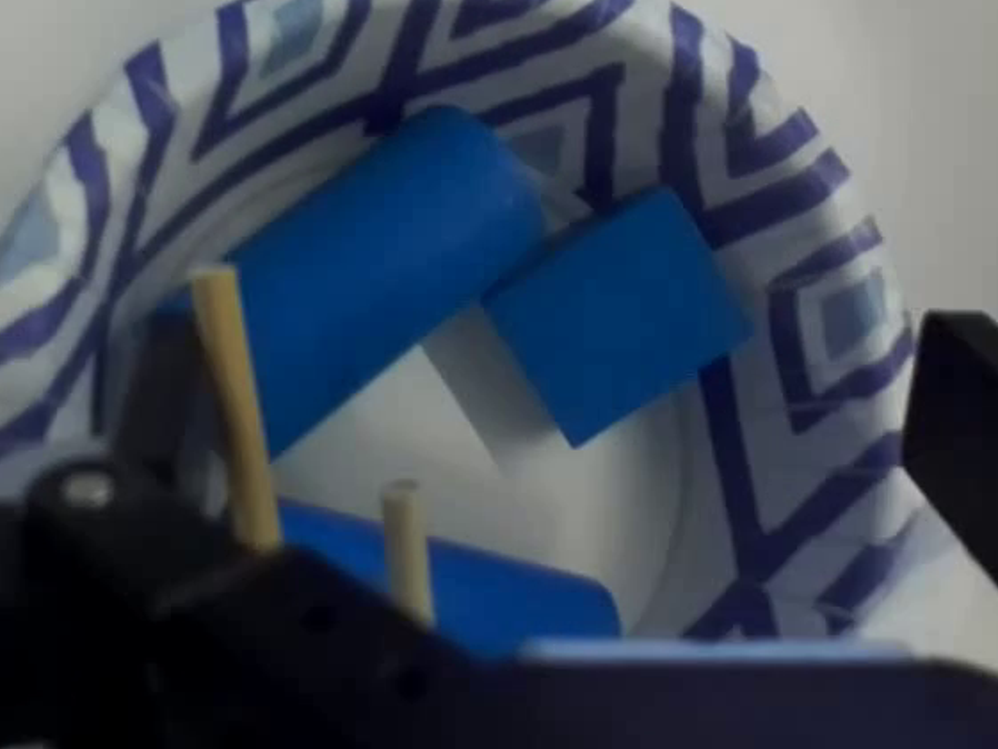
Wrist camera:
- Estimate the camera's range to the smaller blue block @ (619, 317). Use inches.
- 8.6 inches
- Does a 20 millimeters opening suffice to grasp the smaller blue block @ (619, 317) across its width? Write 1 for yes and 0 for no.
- 0
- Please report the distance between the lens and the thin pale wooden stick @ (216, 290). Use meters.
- 0.161 meters
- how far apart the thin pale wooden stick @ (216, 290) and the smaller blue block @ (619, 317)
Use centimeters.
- 8.5 centimeters
